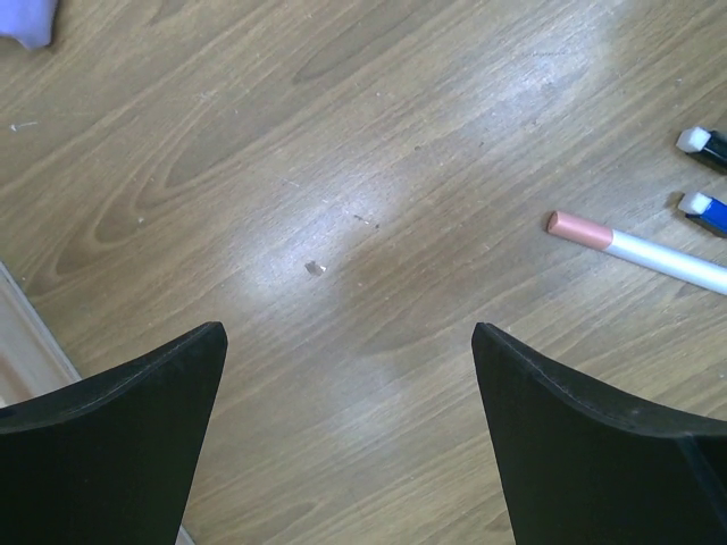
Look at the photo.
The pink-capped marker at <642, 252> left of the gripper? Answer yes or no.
No
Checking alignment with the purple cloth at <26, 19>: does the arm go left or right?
To line up with the purple cloth at <26, 19>, the gripper must shift left.
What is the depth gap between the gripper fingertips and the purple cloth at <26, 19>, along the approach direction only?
Measured along the approach axis, the fingertips are short of the purple cloth at <26, 19> by 0.172 metres.
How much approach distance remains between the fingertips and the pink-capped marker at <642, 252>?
Moving straight along its axis, the tool tip reaches the level of the pink-capped marker at <642, 252> after 0.076 metres.
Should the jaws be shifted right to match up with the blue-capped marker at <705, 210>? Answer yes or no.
Yes
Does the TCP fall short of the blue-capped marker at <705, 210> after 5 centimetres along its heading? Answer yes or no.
Yes
